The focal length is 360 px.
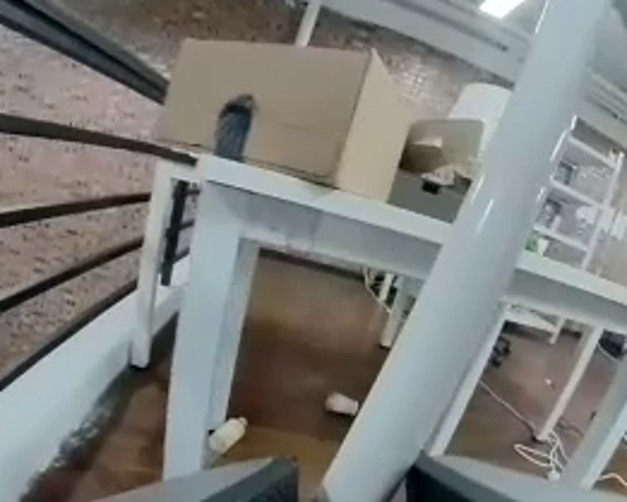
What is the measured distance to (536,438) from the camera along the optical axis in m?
1.335

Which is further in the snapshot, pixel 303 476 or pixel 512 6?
pixel 512 6

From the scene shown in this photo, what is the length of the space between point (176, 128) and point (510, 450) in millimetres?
1592

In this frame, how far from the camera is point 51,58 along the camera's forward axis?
3041mm

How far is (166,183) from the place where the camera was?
1.124 m

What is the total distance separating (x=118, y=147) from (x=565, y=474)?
1413 mm

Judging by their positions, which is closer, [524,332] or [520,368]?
[520,368]

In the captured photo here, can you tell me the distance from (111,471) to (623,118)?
5.145 m

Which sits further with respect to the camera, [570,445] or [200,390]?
[570,445]

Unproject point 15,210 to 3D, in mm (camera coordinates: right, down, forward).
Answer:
(-601, -93, 632)

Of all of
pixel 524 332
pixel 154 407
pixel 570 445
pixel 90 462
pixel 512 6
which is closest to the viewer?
pixel 90 462

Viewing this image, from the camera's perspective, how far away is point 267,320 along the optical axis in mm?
2006

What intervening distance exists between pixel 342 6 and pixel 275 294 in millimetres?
2712

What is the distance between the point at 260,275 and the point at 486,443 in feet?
6.709

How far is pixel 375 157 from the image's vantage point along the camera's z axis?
0.431 metres

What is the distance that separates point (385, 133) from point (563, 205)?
13.062 ft

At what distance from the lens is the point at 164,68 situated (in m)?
3.143

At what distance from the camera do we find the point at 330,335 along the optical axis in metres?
2.034

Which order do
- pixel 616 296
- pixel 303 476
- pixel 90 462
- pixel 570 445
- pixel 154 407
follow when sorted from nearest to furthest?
pixel 616 296 < pixel 90 462 < pixel 303 476 < pixel 154 407 < pixel 570 445

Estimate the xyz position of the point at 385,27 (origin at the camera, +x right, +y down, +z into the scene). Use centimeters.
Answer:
(64.6, -212.9, 314.8)

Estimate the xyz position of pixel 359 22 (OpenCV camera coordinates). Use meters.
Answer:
(0.395, -2.151, 3.134)

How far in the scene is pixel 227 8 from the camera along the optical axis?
120.99 inches

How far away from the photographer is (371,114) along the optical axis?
36.8 centimetres
